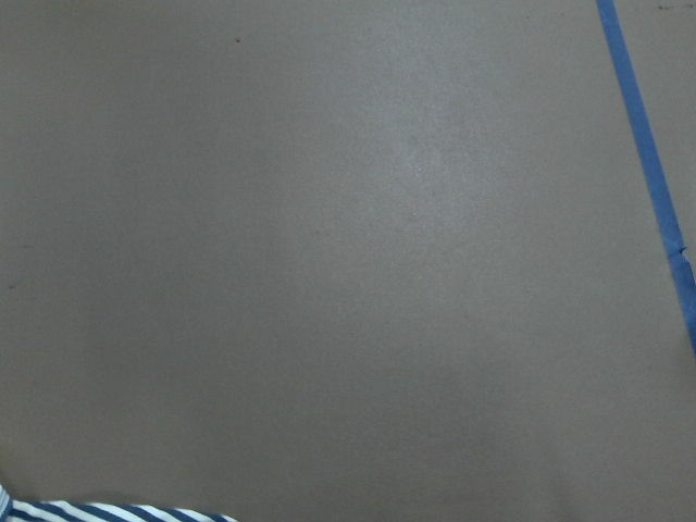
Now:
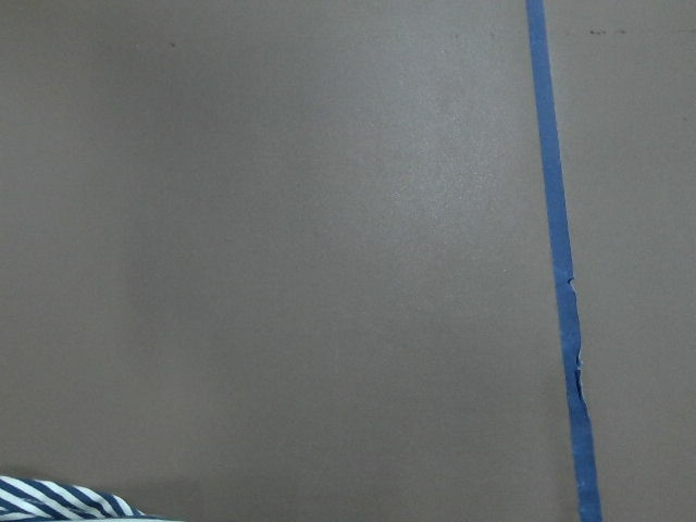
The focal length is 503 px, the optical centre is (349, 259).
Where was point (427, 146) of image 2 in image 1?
[514, 125]
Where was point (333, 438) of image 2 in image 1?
[457, 434]
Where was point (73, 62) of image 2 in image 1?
[133, 63]
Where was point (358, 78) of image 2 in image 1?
[433, 63]
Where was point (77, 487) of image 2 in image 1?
[181, 510]
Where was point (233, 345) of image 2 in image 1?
[336, 341]
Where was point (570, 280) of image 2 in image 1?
[682, 249]
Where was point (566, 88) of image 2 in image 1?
[644, 61]
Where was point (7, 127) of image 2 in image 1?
[68, 131]
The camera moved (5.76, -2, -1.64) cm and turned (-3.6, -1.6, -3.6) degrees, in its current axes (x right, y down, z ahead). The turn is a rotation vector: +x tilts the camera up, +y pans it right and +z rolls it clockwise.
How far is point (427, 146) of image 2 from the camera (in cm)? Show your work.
In image 1: (514, 125)
Lens distortion: small
Corrected for the turn = (514, 125) rotated by (3.6, 1.6, 3.6) degrees = (542, 100)
Shift in x = 542 − 427 = 115 px
Pixels from centre = 542 − 349 = 193 px
Depth = (focal length × move right − pixels from centre × move ahead) ÷ shift = (503 × 5.76 − 193 × (-1.64)) ÷ 115 = (2897.28 − (-316.52)) ÷ 115 = 3213.8 ÷ 115 = 27.9 cm
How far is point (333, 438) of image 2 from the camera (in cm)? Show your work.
In image 1: (457, 434)
Lens distortion: small
Corrected for the turn = (457, 434) rotated by (3.6, 1.6, 3.6) degrees = (459, 407)
Shift in x = 459 − 333 = 126 px
Pixels from centre = 459 − 349 = 110 px
Depth = (focal length × move right − pixels from centre × move ahead) ÷ shift = (503 × 5.76 − 110 × (-1.64)) ÷ 126 = (2897.28 − (-180.4)) ÷ 126 = 3077.68 ÷ 126 = 24.4 cm
